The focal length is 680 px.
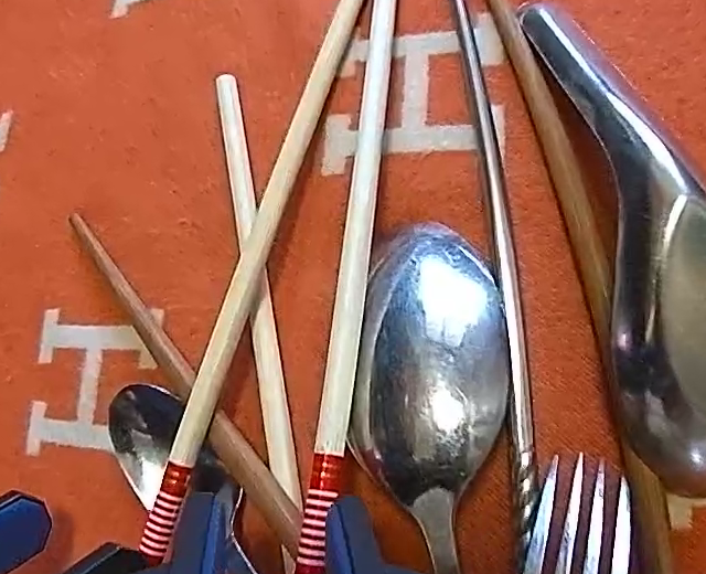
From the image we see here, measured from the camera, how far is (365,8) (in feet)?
0.569

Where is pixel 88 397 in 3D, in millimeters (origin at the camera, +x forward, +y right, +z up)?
(176, -73, -30)

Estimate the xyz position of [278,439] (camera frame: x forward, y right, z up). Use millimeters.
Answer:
(150, -17, -35)

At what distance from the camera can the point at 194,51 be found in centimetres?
19.1

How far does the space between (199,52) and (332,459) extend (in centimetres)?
12.8

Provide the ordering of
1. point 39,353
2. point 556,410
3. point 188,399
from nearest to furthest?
point 556,410 → point 188,399 → point 39,353

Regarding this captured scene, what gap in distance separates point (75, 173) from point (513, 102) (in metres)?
0.132

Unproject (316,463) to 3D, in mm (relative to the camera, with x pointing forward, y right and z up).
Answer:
(132, -7, -35)

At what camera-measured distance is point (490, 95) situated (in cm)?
15.6

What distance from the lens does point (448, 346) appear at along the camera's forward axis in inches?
5.40

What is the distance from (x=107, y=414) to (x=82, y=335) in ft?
0.083

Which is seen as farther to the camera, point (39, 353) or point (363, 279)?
point (39, 353)

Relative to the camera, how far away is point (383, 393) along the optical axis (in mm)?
138

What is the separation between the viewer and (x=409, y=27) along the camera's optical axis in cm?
16.8

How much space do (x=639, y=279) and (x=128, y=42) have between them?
171 millimetres

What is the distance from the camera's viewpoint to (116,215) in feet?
0.614

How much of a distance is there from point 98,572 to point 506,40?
152 millimetres

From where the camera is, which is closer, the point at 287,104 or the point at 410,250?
the point at 410,250

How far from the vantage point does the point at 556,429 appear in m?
0.134

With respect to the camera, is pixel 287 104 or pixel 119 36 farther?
pixel 119 36

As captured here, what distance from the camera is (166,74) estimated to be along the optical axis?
0.635ft

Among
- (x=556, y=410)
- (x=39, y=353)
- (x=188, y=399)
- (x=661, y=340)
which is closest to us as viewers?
(x=661, y=340)

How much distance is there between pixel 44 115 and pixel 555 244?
17.0 cm
